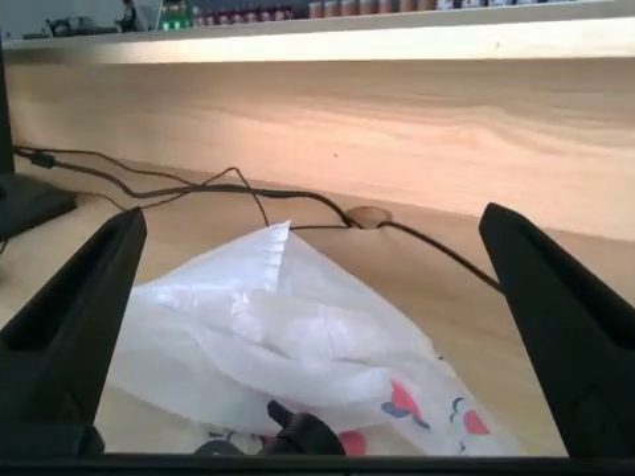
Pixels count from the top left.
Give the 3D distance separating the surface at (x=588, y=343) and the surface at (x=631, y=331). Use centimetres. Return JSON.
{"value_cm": 0.7}
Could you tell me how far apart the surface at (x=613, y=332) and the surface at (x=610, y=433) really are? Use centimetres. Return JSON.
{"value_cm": 1.9}
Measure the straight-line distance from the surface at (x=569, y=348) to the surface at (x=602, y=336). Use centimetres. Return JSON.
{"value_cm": 0.9}
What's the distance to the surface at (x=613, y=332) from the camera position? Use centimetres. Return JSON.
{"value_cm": 8.8}
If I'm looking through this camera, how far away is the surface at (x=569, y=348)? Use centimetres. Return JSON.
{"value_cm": 9.3}
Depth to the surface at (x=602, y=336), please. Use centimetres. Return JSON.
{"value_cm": 8.6}
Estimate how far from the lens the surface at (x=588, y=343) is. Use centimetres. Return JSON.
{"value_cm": 8.8}
